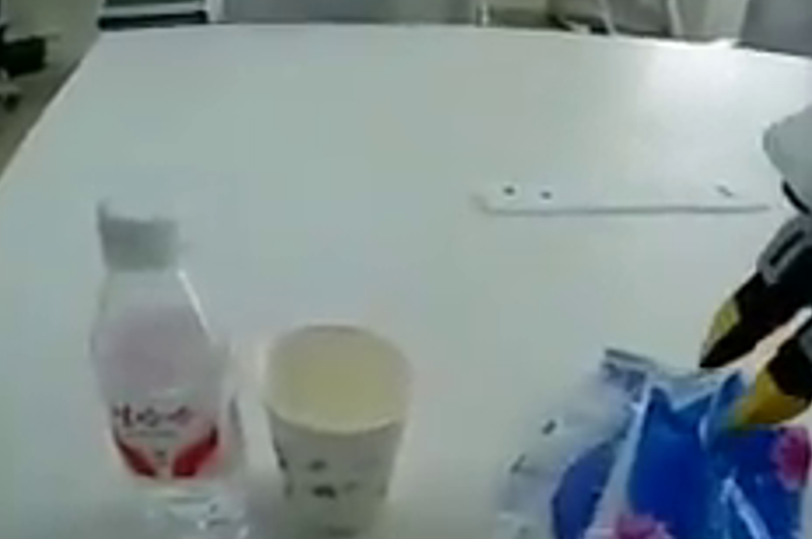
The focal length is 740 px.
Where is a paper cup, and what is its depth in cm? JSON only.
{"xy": [341, 386], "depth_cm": 33.7}
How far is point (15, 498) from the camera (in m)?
0.315
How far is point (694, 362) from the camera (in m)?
0.492
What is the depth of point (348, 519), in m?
0.334
